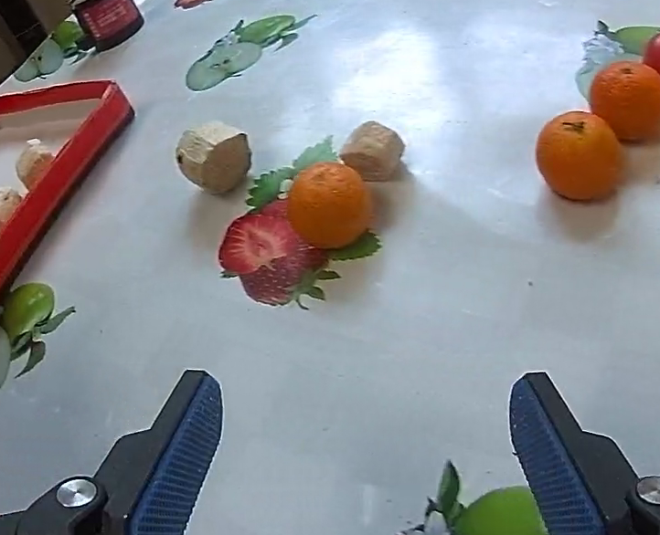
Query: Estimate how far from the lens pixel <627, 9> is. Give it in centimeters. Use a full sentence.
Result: Seen from the camera, pixel <627, 9> lies at a depth of 27.4cm.
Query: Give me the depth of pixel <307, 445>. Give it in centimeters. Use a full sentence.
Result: Seen from the camera, pixel <307, 445> lies at a depth of 18.2cm.
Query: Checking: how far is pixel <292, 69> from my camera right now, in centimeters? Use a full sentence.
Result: Pixel <292, 69> is at a depth of 33.4cm.
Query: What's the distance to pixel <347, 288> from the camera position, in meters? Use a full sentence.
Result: Measured from the camera, pixel <347, 288> is 0.218m away.
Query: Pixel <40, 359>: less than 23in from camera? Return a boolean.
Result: true
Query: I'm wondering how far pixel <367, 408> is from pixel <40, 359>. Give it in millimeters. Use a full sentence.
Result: Measured point to point, pixel <40, 359> and pixel <367, 408> are 168mm apart.
